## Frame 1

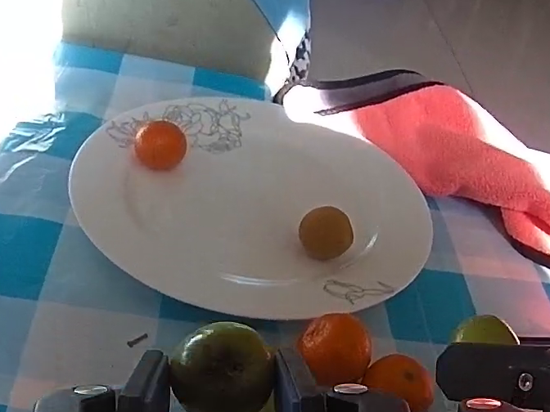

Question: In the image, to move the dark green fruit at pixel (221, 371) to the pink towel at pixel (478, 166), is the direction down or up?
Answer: up

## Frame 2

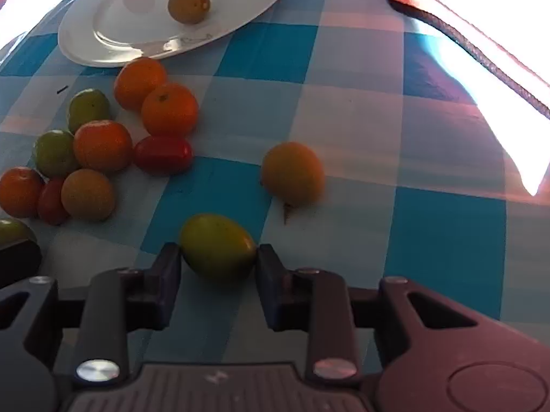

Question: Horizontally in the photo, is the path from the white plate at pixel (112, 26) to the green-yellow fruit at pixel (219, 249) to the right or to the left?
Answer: right

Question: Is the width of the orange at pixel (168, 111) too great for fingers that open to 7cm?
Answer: no

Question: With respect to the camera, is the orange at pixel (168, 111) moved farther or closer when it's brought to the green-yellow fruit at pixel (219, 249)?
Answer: closer

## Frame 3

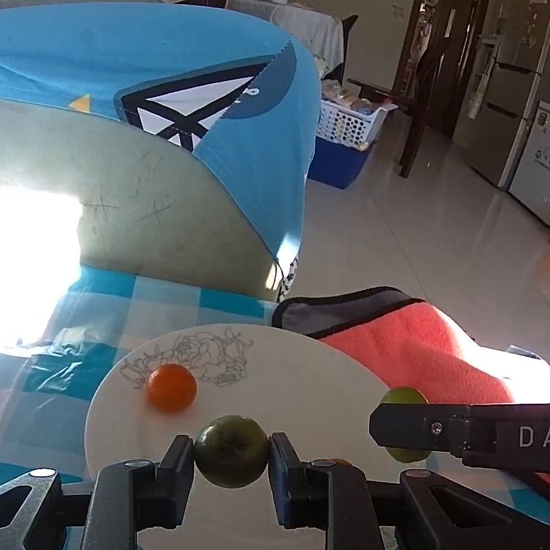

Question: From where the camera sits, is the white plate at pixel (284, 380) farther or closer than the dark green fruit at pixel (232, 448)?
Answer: farther

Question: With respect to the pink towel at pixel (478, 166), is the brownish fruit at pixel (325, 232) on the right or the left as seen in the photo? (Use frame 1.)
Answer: left

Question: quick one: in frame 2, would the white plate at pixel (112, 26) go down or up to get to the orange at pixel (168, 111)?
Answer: down

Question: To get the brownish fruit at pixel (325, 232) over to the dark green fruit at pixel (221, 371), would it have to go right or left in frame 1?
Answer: left

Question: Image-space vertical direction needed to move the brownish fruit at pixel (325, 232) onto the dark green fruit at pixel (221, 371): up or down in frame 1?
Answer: down

